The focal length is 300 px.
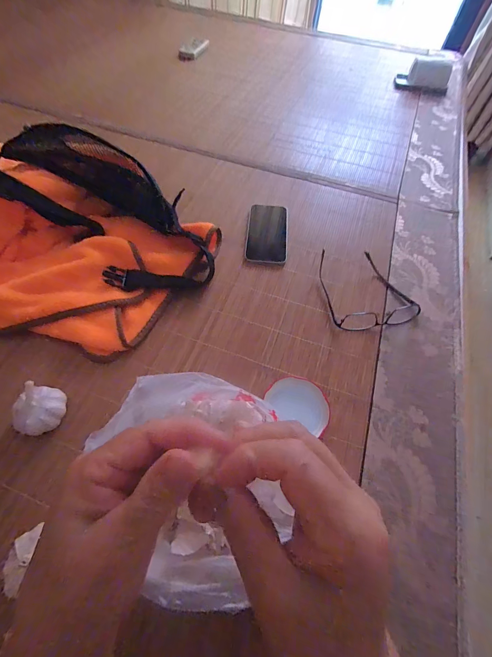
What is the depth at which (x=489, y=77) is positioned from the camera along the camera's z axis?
1.346 meters

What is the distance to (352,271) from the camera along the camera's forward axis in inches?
20.21

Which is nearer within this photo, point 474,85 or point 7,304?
point 7,304

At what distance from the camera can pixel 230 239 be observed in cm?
54.0

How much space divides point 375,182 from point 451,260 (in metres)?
0.244

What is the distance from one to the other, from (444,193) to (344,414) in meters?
0.553

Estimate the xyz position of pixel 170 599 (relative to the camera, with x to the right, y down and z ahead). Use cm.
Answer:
(-6.4, 22.8, 25.5)

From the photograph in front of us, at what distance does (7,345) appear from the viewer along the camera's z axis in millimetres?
414

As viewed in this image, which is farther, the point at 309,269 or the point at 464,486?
the point at 464,486

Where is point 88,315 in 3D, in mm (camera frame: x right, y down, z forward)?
(-219, -19, 421)

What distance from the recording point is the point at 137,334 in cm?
42.2

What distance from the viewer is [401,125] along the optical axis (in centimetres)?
79.7

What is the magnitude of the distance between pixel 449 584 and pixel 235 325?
0.369 metres

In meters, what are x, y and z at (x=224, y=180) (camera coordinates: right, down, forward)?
(-0.045, -0.310, 0.633)

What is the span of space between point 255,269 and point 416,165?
0.497 meters

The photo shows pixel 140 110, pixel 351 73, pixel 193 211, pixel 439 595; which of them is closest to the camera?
pixel 439 595

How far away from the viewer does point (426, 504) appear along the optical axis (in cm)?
33.7

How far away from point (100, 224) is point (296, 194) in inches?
14.72

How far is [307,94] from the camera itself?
0.867 m

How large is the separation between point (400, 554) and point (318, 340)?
0.258 metres

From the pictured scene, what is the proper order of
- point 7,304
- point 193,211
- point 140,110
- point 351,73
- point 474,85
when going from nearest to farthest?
point 7,304, point 193,211, point 140,110, point 351,73, point 474,85

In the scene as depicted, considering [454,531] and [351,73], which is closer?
[454,531]

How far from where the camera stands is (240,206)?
590 mm
